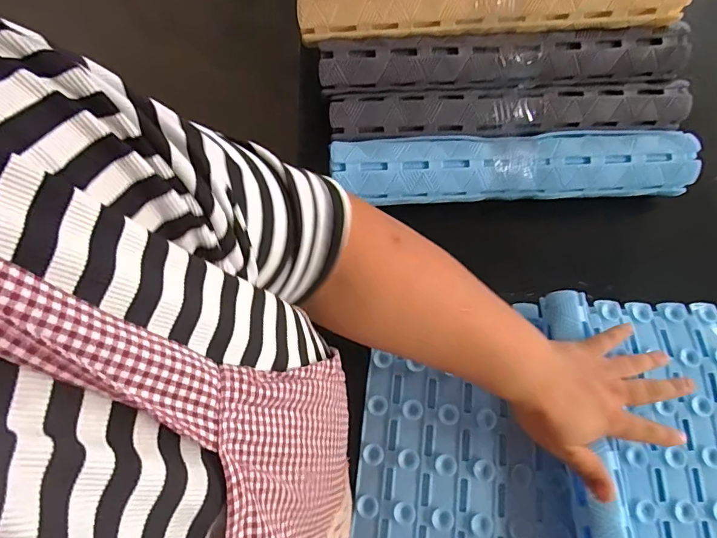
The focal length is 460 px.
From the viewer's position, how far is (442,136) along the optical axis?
51.5cm

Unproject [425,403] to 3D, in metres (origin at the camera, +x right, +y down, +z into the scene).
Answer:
(0.067, 0.134, 0.461)

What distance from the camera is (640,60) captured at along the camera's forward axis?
0.50m

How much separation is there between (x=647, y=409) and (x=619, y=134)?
299 millimetres

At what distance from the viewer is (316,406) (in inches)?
9.37

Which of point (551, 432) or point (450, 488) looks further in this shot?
point (450, 488)

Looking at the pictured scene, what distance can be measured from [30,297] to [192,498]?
0.294 ft

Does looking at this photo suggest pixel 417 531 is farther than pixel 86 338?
Yes

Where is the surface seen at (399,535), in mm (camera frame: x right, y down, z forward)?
(38, 247, 428)

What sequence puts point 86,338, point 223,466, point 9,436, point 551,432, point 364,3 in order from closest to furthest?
point 9,436 < point 86,338 < point 223,466 < point 551,432 < point 364,3

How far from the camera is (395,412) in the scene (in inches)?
18.26

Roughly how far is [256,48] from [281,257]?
180.6 cm

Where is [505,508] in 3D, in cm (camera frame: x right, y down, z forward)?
(13.7, 22.2, 42.8)

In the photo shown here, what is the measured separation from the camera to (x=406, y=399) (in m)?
0.47

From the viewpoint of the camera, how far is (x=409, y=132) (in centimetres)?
51.7

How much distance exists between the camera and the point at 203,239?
0.671 feet

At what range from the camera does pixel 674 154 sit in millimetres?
498

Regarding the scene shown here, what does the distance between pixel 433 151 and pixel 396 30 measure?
0.13m

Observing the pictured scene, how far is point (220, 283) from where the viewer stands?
0.20 meters

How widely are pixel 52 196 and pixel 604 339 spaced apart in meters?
0.44

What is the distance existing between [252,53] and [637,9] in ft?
5.37

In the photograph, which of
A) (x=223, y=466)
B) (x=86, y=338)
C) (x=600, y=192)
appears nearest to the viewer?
(x=86, y=338)

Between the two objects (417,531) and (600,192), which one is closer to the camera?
(417,531)
